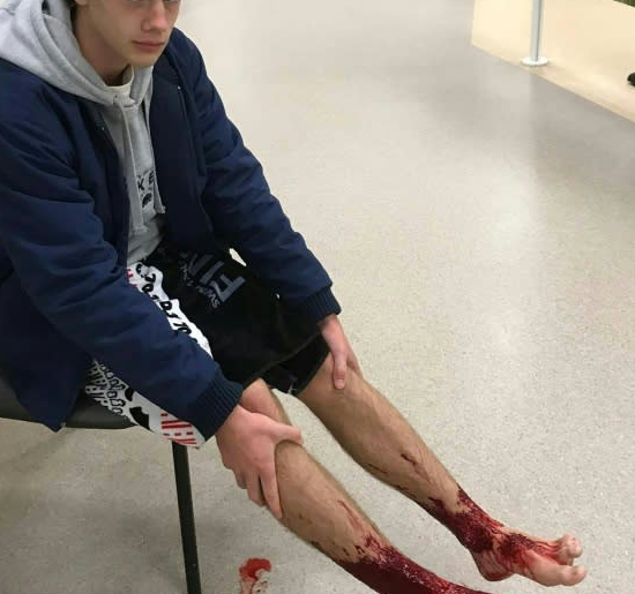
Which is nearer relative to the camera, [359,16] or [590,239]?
[590,239]

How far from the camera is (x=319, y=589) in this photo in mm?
1532

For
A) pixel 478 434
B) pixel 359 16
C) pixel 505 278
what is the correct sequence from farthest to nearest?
pixel 359 16, pixel 505 278, pixel 478 434

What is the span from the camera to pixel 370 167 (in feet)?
10.3

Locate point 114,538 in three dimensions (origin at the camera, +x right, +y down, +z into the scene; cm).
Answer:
(-34, 41, 167)

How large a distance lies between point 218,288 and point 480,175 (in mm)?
1701

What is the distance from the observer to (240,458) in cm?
126

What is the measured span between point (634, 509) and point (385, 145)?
74.5 inches

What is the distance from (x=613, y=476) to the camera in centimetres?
173

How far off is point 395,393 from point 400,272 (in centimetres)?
53

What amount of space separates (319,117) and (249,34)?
4.31ft

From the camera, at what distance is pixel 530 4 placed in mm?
4890

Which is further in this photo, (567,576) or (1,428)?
(1,428)

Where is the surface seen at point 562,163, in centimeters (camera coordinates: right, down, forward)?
(77, -42, 307)

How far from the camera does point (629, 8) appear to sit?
4.73 m

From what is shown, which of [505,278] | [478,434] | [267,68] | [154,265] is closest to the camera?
[154,265]

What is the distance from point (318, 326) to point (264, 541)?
411 millimetres

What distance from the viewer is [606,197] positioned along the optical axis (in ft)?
9.22

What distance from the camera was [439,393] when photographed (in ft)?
6.56

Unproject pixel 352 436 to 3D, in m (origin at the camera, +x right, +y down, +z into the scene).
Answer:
(0.05, 0.20, 1.44)

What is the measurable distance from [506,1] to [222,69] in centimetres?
165

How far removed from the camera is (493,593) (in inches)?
57.4

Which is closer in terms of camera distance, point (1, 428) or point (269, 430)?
point (269, 430)
